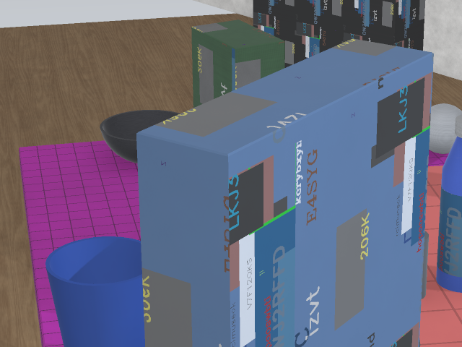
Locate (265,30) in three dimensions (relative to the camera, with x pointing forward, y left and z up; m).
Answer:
(1.390, -0.038, 0.159)

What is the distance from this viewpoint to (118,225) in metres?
1.238

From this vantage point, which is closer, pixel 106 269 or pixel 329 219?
pixel 329 219

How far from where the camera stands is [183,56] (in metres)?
5.054

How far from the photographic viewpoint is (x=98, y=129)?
13.929 feet

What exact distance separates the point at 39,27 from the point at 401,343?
4.918 m

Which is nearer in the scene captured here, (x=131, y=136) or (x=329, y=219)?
(x=329, y=219)

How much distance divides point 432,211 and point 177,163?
73.1 centimetres

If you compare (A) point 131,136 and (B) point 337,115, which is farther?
(A) point 131,136

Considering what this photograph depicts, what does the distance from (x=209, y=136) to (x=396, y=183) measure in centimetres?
15.7

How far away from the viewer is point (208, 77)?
1296 millimetres

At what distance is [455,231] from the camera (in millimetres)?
1071

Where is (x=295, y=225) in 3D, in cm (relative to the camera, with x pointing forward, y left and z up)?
(60.2, -3.1, -2.5)

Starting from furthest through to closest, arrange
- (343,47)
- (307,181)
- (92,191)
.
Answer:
1. (92,191)
2. (343,47)
3. (307,181)

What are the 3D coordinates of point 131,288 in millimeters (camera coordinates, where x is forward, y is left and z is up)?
(913, 73, -84)

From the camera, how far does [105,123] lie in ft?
4.635

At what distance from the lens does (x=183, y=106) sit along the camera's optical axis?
175.78 inches

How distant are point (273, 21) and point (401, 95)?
72.6 centimetres

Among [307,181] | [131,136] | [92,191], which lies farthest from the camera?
[131,136]

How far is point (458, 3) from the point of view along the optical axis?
15.199 feet

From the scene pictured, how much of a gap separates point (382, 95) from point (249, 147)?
120 millimetres

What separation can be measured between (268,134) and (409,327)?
22.2 cm

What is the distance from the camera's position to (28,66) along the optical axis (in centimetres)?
495.6
